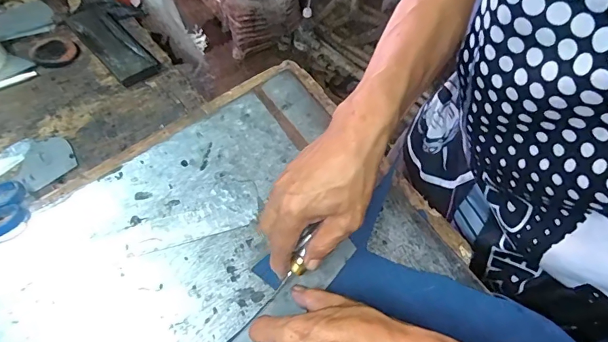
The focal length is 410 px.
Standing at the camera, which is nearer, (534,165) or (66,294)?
(534,165)

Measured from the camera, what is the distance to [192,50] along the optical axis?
0.961 meters

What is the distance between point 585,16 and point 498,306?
0.264 meters

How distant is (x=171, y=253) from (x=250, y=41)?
1430 mm

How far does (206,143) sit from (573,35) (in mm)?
351

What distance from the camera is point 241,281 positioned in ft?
1.287

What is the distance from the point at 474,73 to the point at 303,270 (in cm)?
21.9

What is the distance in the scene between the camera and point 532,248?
1.152 ft

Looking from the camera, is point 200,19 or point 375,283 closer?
point 375,283

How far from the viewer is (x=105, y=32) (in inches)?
22.64

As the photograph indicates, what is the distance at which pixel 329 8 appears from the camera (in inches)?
70.13

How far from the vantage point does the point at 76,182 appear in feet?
1.449

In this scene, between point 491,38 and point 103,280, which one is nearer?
point 491,38

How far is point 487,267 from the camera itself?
502mm

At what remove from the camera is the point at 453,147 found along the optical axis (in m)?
0.497

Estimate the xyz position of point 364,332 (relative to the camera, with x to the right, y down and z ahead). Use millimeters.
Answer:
(42, 111, 283)

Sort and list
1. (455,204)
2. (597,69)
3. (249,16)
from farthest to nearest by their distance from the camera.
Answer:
(249,16) → (455,204) → (597,69)

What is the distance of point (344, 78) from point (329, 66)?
0.086 meters

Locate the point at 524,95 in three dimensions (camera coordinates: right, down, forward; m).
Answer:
(0.145, -0.050, 0.264)

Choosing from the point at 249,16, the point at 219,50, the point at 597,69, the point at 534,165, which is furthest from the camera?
the point at 219,50

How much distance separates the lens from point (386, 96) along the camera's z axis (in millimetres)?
317

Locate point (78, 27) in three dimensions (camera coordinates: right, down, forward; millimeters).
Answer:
(-309, -197, 576)

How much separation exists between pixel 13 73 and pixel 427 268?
0.557m
